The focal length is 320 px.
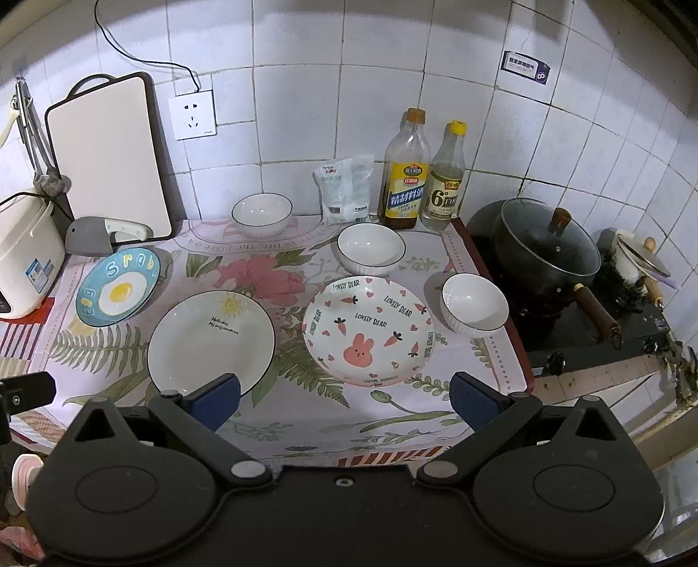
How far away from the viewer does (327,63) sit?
0.450m

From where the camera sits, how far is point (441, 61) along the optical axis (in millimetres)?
449

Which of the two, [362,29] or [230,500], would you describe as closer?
[230,500]

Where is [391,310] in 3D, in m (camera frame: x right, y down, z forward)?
(0.080, 0.011, 0.534)

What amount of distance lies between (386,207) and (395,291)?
0.205 m

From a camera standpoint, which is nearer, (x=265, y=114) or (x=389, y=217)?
(x=265, y=114)

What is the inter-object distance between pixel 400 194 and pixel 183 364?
0.499 metres

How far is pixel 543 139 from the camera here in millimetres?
573

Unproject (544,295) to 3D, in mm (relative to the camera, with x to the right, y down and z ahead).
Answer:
(401, -16, 557)

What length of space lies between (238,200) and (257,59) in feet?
1.012

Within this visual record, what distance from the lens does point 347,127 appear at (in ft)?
1.814

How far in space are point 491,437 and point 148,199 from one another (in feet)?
2.289

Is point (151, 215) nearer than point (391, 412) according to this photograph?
No

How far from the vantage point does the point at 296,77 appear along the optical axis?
465mm

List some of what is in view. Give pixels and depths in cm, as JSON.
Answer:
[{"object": "blue egg plate", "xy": [117, 286], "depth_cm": 53.5}, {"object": "lidded black pot", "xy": [549, 246], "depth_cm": 54.9}, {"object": "pink rabbit plate", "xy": [366, 331], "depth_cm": 50.8}, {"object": "bag", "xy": [346, 187], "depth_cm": 61.7}, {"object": "white sun plate", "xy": [211, 343], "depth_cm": 47.0}]

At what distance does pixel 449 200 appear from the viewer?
24.74 inches

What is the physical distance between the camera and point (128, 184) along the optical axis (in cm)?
52.3

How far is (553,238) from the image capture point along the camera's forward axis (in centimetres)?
55.2
